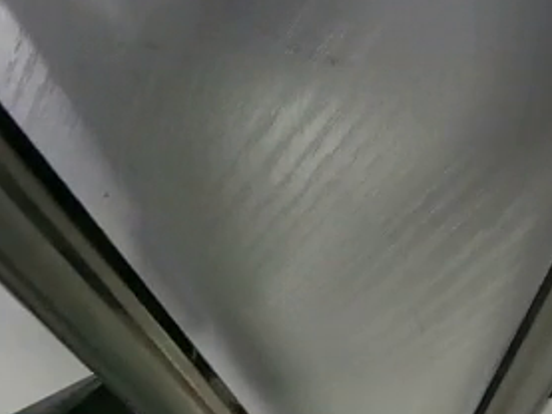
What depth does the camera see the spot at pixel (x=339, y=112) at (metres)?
0.118 m

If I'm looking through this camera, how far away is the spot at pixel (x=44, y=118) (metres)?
0.123 m

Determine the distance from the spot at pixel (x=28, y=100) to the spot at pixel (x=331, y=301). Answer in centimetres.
6.1 cm

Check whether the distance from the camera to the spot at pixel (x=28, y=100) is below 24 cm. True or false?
True

